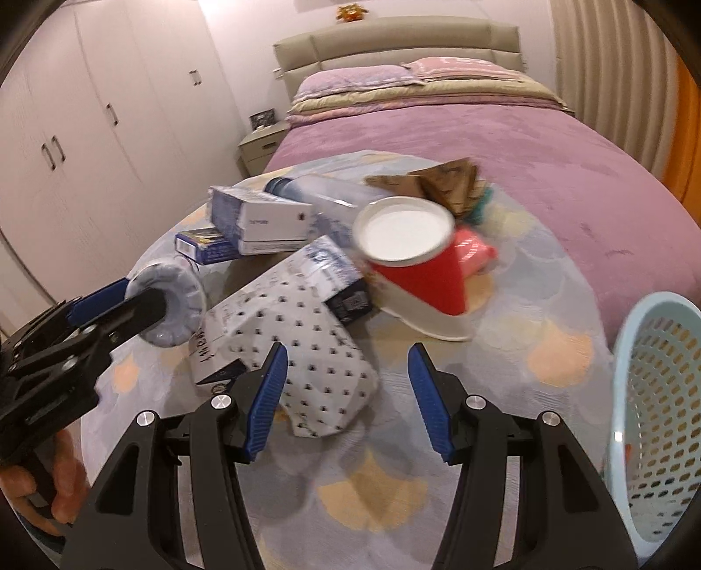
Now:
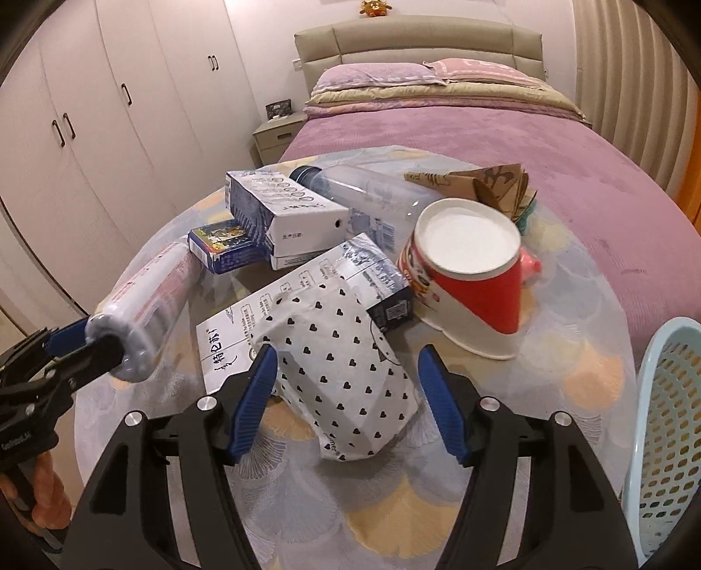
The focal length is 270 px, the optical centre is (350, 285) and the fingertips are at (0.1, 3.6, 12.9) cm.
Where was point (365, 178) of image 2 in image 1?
[327, 185]
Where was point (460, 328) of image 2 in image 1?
[412, 313]
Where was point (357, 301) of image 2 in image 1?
[315, 295]
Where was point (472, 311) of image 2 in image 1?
[415, 296]
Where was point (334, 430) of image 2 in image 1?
[304, 409]
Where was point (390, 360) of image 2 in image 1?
[347, 344]
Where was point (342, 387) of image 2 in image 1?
[307, 369]
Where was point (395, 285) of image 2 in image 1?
[350, 278]
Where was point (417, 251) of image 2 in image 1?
[357, 245]
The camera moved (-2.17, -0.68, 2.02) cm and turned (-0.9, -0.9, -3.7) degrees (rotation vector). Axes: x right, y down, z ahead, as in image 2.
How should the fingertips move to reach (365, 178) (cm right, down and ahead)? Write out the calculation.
In image 1: (327, 185)
Lens distortion: too large to triangulate
Depth ≈ 19.2 cm
Right of the camera ≈ 1.1 cm
Down from the camera ≈ -8.1 cm
Offset = (right, down, depth) − fingertips = (1.1, -8.1, 19.2) − (0.1, 3.6, 12.9) = (1.0, -11.7, 6.3) cm
Is that point where the fingertips would close? no
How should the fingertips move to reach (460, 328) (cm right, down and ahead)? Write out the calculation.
In image 1: (412, 313)
Lens distortion: too large to triangulate
Depth ≈ 13.8 cm
Right of the camera ≈ 6.0 cm
Down from the camera ≈ 2.3 cm
Offset = (right, down, depth) − fingertips = (6.0, 2.3, 13.8) − (0.1, 3.6, 12.9) = (5.9, -1.3, 0.9) cm
Is that point where the fingertips would close? no
